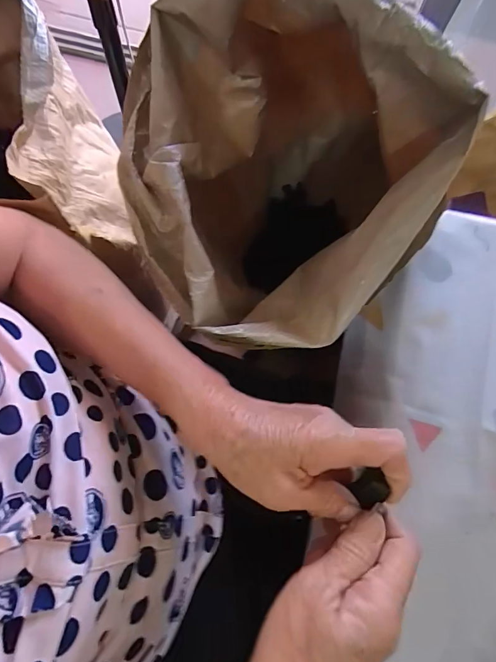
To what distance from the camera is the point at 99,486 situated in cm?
27.5

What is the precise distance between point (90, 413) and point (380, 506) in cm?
20.4

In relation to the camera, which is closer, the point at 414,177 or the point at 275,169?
the point at 414,177

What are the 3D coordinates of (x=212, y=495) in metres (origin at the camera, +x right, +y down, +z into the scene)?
(-0.035, 0.157, 0.406)

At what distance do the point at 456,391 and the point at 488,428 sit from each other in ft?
0.12

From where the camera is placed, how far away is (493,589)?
0.32m

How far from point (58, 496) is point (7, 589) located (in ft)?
0.16

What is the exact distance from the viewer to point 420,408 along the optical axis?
349 mm

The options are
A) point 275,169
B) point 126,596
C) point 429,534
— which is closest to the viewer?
point 126,596

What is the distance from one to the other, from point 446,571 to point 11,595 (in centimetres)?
29.3

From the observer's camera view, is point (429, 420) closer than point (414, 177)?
No

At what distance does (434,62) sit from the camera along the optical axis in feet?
0.88

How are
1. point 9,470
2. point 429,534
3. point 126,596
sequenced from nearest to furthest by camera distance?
point 9,470
point 126,596
point 429,534

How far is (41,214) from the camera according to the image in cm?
32.8

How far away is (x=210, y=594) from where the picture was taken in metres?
0.46

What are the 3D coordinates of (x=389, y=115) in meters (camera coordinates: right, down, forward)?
(0.127, -0.196, 0.338)

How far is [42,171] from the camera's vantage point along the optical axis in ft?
1.29

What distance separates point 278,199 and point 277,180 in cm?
4.0

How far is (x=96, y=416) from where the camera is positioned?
0.29m

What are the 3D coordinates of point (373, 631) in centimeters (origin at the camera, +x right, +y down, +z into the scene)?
(6.3, 14.7, 21.4)

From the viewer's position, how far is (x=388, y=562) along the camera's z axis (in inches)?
9.30

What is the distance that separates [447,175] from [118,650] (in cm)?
40.6
